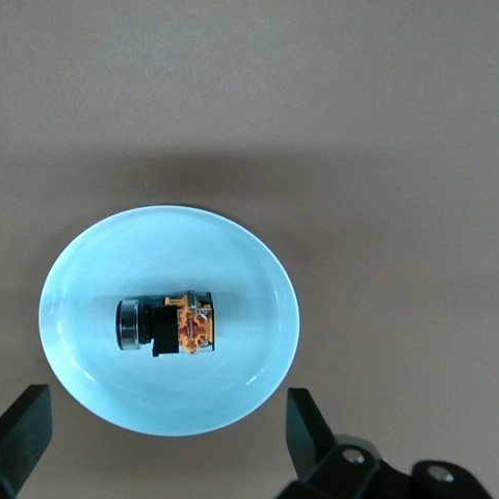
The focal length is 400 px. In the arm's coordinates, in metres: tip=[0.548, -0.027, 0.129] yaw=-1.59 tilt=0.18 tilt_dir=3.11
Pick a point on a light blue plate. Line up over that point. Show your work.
Light blue plate: pixel (153, 250)
Going straight down, the gripper lands at: (182, 279)
Gap right in the image ≈ -0.020 m
Gap up in the image ≈ 0.023 m
Image right, in the arm's axes = (cos(yaw), sin(yaw)) = (cos(-1.59), sin(-1.59)) = (-0.019, -1.000)
Image up, in the arm's axes = (-sin(yaw), cos(yaw)) = (1.000, -0.019)
Move = gap right × image right + gap up × image up = -0.020 × (-0.019, -1.000) + 0.023 × (1.000, -0.019) = (0.023, 0.020) m
New position = tip + move = (0.548, -0.027) + (0.023, 0.020) = (0.571, -0.007) m
Length of the move = √(0.023² + 0.020²) = 0.030 m
Lined up before moving (within 0.02 m)? 0.030 ≥ 0.02, so no
